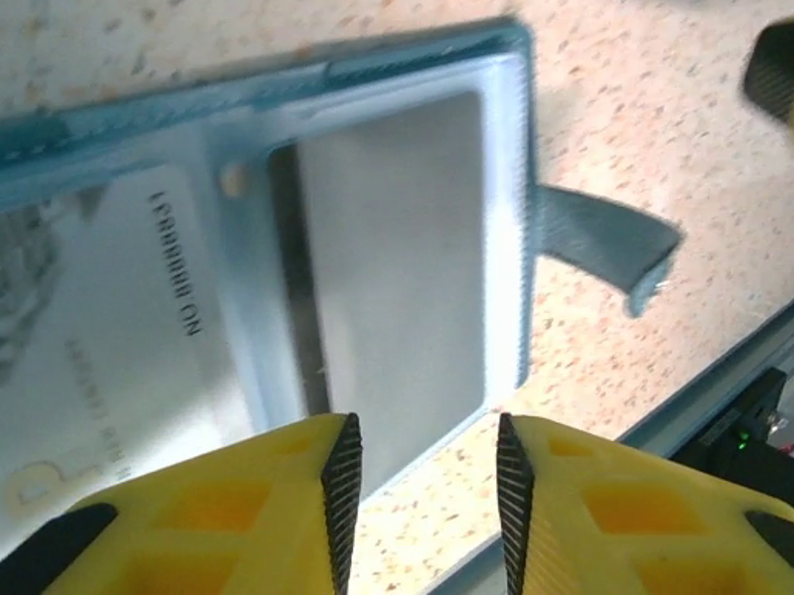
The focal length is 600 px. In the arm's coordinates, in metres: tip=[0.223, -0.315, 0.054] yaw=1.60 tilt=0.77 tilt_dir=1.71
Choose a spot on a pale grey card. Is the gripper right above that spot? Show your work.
Pale grey card: pixel (390, 264)
Going straight down, the gripper lands at: (315, 359)
Error right in the picture: about 0.019 m
Error up in the picture: about 0.013 m
Picture right, in the arm's axes = (cos(yaw), sin(yaw)) = (cos(1.60), sin(1.60)) = (-0.029, 1.000)
Picture up, in the arm's axes = (-sin(yaw), cos(yaw)) = (-1.000, -0.029)
Move = error right * picture right + error up * picture up = 0.019 * (-0.029, 1.000) + 0.013 * (-1.000, -0.029) = (-0.014, 0.019) m
Target = tip + move = (0.223, -0.315) + (-0.014, 0.019) = (0.209, -0.296) m
Distance to move = sqrt((-0.014)^2 + 0.019^2) = 0.024 m
Lined up (within 0.02 m)? 0.024 >= 0.02, so no
